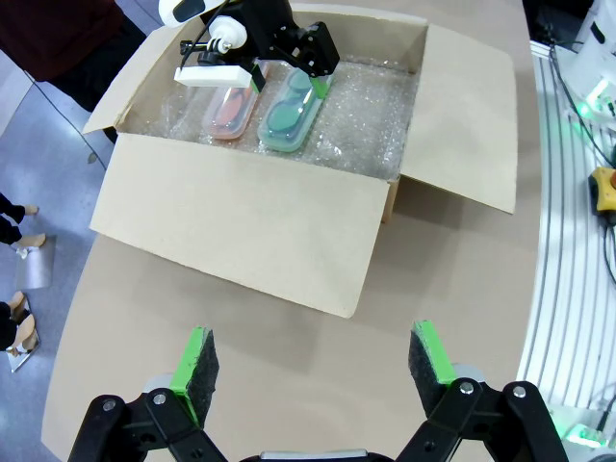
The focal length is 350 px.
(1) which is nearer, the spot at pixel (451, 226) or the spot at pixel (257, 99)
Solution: It looks like the spot at pixel (451, 226) is nearer.
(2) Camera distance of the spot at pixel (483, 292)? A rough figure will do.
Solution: The camera is 36 cm from the spot at pixel (483, 292).
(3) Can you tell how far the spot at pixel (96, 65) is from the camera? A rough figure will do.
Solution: Depth: 74 cm.
